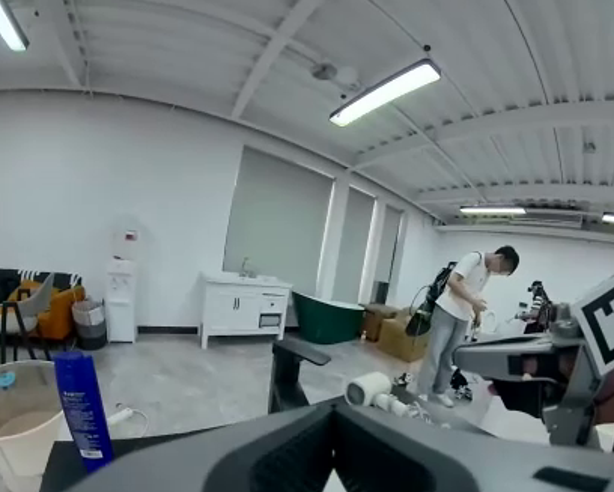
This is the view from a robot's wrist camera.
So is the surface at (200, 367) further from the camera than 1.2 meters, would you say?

yep

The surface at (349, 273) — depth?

roughly 3.73 meters

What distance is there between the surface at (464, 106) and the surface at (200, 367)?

roughly 3.37 meters

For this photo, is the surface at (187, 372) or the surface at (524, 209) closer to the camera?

the surface at (187, 372)

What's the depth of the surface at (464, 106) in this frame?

roughly 1.76 meters

